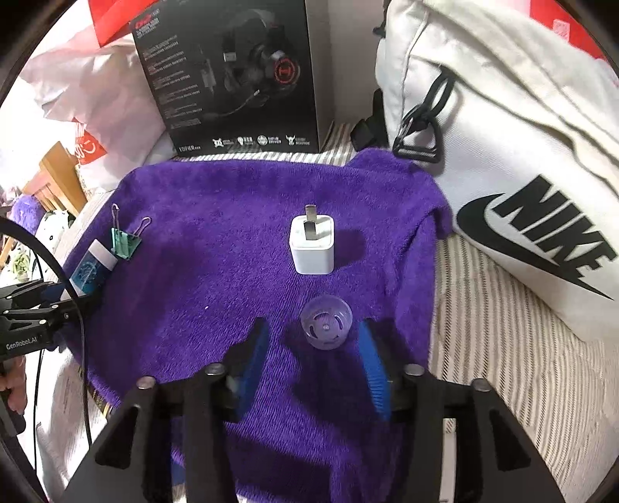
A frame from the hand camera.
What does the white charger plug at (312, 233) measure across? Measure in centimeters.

About 2.6 cm.

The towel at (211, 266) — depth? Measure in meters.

About 0.169 m.

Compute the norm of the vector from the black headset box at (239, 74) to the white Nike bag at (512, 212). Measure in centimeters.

About 25.8 cm.

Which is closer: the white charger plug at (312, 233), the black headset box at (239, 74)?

The white charger plug.

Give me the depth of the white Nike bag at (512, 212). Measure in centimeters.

About 10.5 cm.

